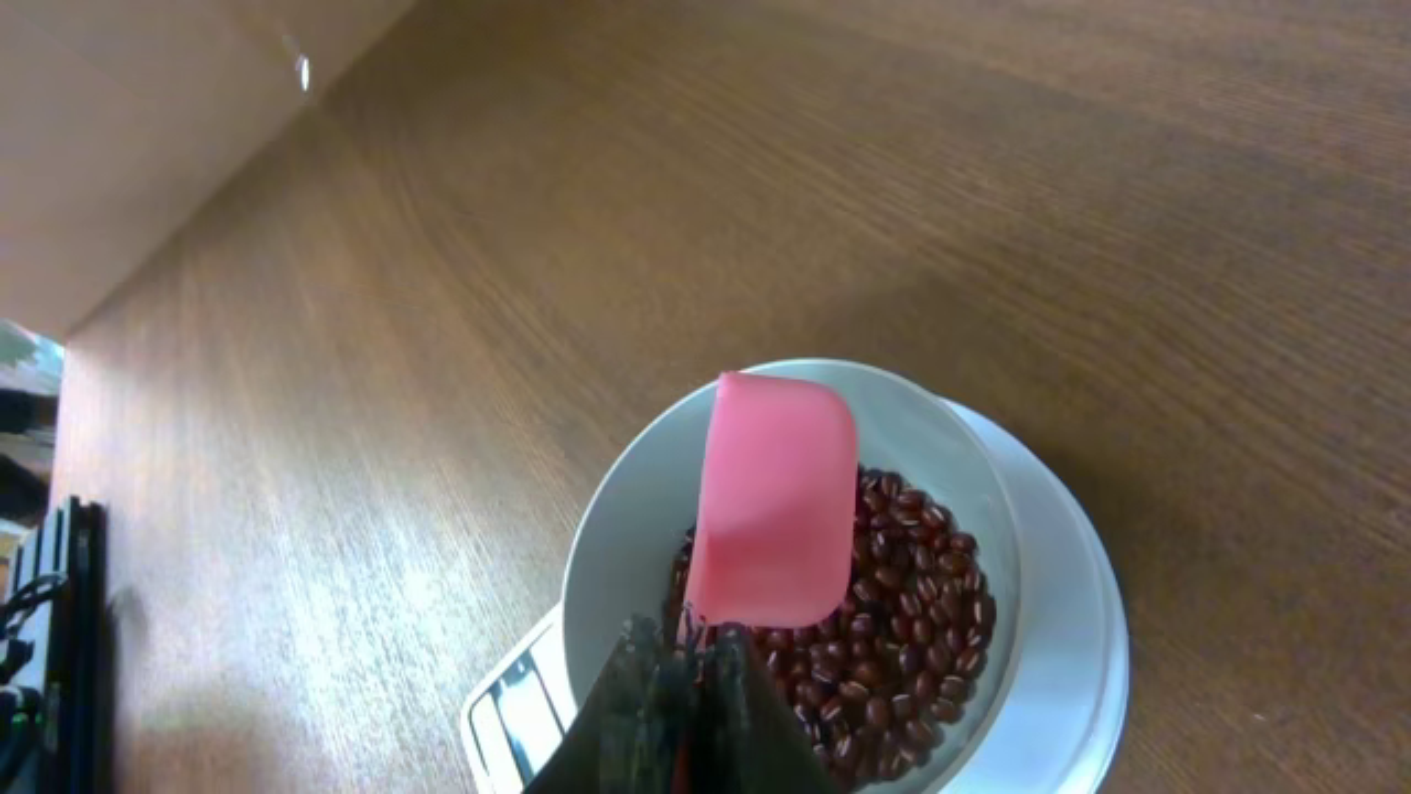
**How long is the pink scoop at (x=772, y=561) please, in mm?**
35 millimetres

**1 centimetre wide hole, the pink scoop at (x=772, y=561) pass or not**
Nope

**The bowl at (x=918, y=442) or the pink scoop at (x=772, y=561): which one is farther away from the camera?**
The bowl

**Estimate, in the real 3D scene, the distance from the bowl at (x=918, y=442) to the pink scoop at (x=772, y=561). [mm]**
111 millimetres

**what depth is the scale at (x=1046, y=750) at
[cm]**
17.3 centimetres

